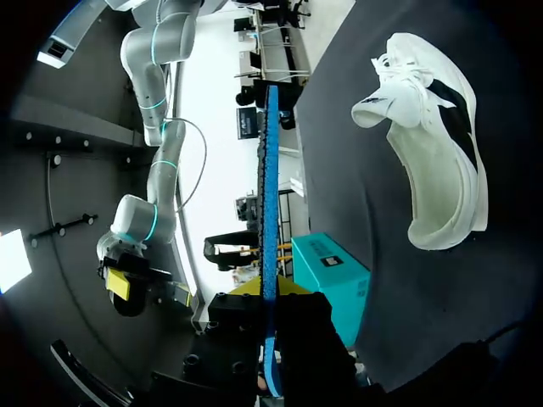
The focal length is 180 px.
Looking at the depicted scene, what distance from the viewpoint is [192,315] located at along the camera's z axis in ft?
10.004

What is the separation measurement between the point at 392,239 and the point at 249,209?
2568 millimetres

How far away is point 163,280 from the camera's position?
23.6 cm

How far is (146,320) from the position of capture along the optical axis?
2.073 m

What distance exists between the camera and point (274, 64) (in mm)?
2812

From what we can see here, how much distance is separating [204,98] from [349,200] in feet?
11.458

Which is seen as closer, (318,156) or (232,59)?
(318,156)

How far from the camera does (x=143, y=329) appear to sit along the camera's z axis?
6.231ft

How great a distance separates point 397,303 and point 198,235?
3.417 meters

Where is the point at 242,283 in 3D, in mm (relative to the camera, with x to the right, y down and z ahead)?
(-580, 1574, 3457)

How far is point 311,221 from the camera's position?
35.00 inches

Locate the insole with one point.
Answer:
(270,195)

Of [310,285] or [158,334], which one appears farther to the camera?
[158,334]

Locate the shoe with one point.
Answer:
(437, 158)

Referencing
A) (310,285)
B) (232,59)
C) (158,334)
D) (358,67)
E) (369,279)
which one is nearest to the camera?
(358,67)

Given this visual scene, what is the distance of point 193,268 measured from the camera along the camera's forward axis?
3344mm

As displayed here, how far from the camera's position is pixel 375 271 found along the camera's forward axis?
1.172ft

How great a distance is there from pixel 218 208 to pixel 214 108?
1.890 metres

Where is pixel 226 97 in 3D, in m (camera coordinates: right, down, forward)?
(-0.836, -2.084, 2.868)
